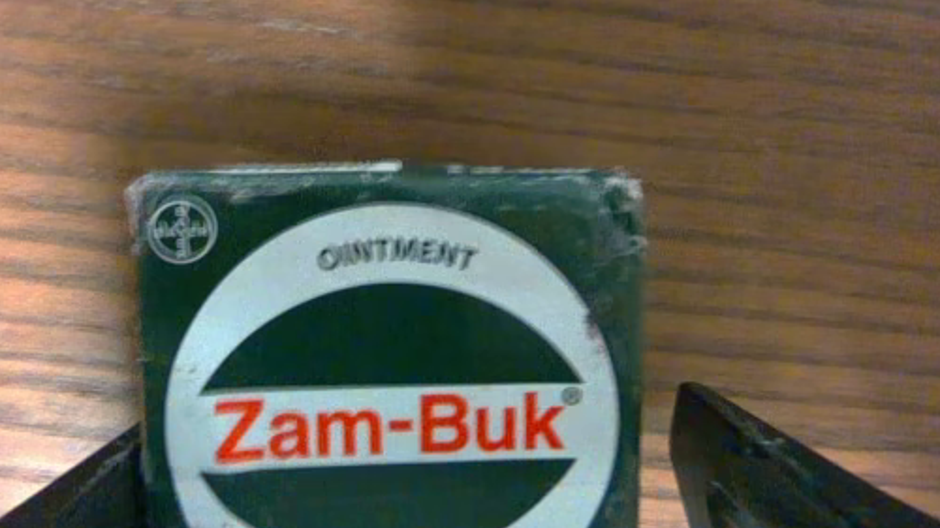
### How far are you from the small green ointment box @ 388,271? Measure from the fingertips. Give it in meters.
0.037

